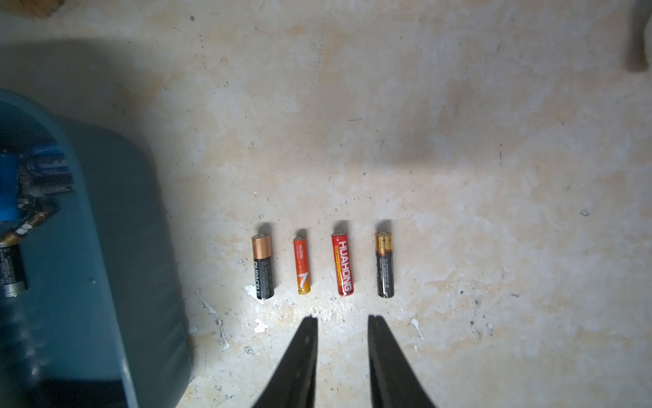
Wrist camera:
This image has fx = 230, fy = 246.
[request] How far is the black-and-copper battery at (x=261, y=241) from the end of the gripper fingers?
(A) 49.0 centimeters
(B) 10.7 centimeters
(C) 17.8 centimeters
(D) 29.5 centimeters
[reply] B
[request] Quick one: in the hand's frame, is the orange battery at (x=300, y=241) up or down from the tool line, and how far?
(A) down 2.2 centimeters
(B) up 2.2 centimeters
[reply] A
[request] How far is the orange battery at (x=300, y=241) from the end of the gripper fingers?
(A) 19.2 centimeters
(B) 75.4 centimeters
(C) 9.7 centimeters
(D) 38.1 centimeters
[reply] C
